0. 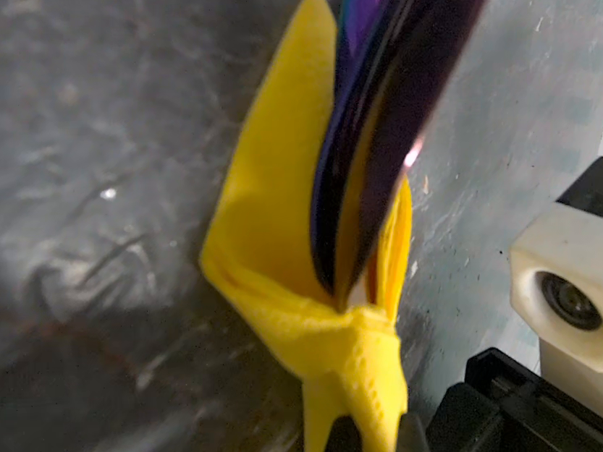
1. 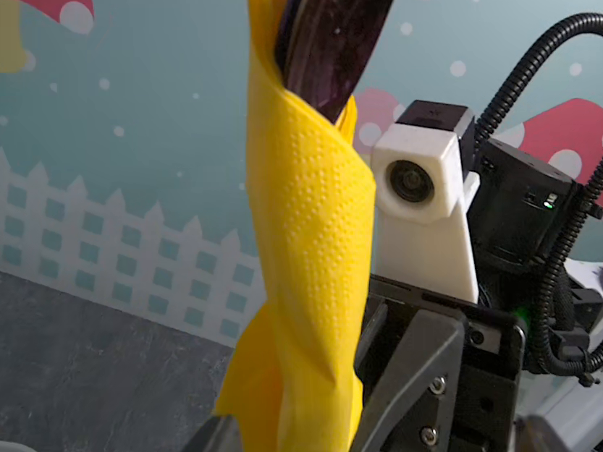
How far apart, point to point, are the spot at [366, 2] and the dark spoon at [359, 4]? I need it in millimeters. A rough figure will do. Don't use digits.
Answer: two millimetres
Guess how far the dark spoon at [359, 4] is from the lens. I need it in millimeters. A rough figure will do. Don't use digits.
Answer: ninety-three millimetres
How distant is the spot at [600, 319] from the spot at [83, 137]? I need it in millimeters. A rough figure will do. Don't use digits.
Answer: seven hundred one millimetres
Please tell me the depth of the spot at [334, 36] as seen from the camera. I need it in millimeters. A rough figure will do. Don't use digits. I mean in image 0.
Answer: eighty millimetres
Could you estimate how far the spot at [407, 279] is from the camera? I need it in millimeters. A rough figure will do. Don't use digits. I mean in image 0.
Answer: one hundred forty-one millimetres
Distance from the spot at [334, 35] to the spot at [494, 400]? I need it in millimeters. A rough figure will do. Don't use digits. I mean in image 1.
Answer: one hundred sixty-nine millimetres
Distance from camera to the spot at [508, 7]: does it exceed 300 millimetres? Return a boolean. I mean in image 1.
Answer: true
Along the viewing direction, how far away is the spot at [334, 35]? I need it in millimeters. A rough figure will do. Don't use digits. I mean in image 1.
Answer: ninety-four millimetres
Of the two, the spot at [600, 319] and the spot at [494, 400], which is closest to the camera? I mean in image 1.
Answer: the spot at [494, 400]
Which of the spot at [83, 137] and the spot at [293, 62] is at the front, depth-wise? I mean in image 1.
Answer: the spot at [293, 62]
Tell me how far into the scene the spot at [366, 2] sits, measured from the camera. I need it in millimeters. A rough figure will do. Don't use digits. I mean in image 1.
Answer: ninety-four millimetres
